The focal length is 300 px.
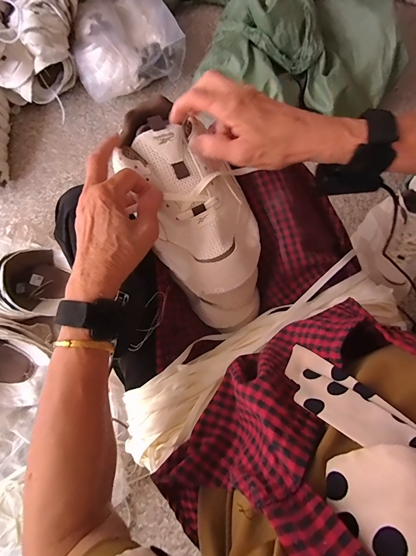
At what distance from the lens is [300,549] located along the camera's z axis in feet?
0.504

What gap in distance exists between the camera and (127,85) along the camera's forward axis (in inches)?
38.60

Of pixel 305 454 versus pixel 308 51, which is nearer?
pixel 305 454

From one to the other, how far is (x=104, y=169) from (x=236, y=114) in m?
0.144

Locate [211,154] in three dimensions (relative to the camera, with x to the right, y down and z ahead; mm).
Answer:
(4, -129, 317)

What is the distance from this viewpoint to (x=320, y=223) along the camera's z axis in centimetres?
41.0

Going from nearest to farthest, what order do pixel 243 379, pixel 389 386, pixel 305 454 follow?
pixel 305 454
pixel 389 386
pixel 243 379

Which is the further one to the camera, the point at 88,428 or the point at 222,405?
the point at 222,405

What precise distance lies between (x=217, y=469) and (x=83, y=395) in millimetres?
138

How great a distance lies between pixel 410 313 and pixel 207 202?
694 mm

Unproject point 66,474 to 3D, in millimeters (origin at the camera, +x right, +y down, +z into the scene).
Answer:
(-105, 145, 225)

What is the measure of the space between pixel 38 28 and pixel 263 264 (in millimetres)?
989

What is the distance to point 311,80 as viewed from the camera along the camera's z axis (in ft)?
3.011

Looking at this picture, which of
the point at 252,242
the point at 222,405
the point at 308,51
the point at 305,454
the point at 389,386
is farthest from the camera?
the point at 308,51

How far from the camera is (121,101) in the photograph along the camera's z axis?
1.057 m

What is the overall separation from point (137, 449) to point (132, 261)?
22.5 cm

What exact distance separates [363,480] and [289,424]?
5.6 centimetres

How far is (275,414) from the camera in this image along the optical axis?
0.733ft

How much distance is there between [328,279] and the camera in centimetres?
37.6

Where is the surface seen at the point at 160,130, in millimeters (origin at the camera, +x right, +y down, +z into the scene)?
(-55, -171, 351)

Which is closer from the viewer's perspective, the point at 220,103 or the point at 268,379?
the point at 268,379

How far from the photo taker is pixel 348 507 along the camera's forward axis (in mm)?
167

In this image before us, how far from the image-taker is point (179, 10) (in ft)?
3.936
